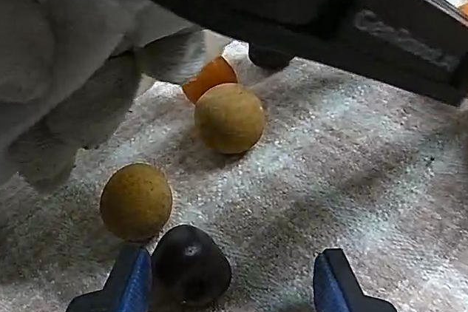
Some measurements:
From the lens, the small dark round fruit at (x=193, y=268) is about thirteen centimetres away.
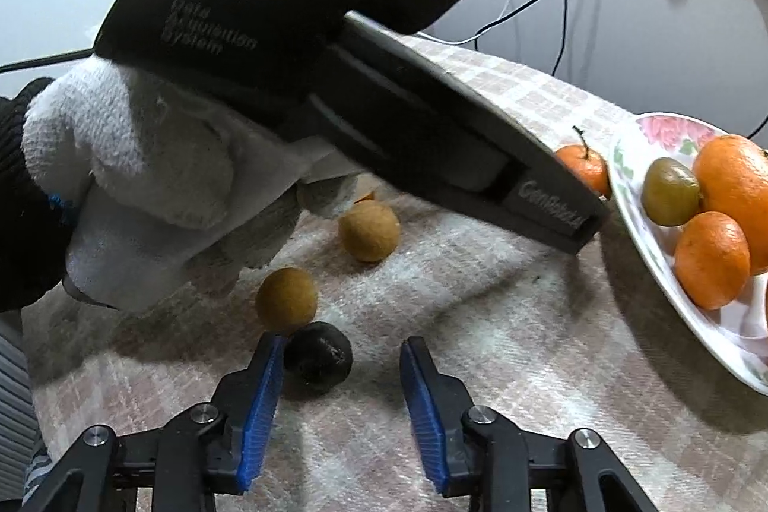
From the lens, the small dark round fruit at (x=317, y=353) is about twelve centimetres away.
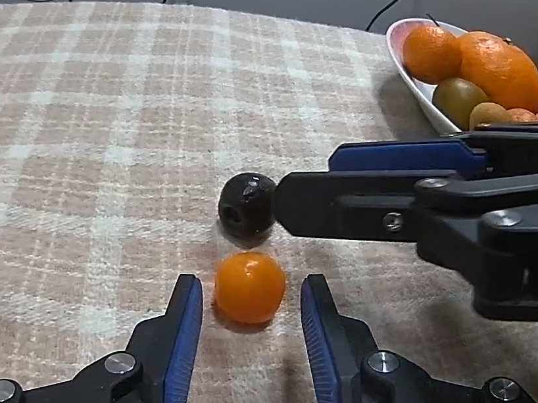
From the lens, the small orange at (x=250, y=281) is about twelve centimetres away.
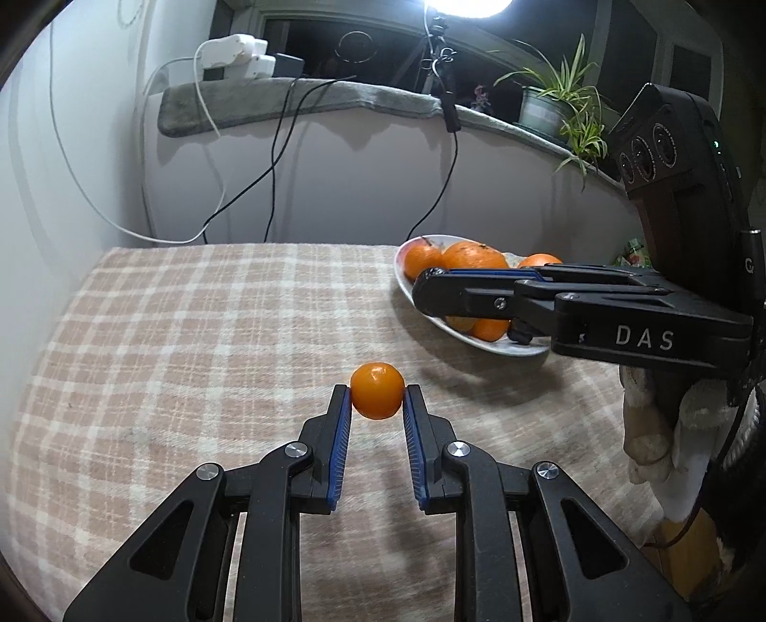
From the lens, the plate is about twenty-two centimetres away.
